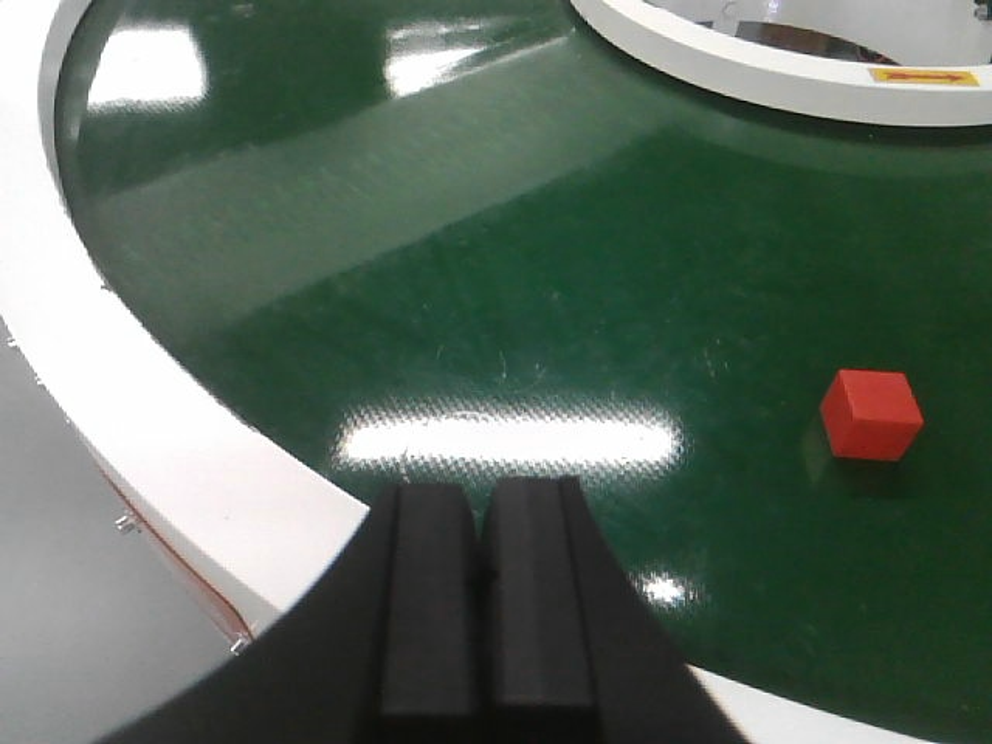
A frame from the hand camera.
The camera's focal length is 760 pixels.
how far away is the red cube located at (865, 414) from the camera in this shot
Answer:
I'd say 401 mm.
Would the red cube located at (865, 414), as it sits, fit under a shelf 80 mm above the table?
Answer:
Yep
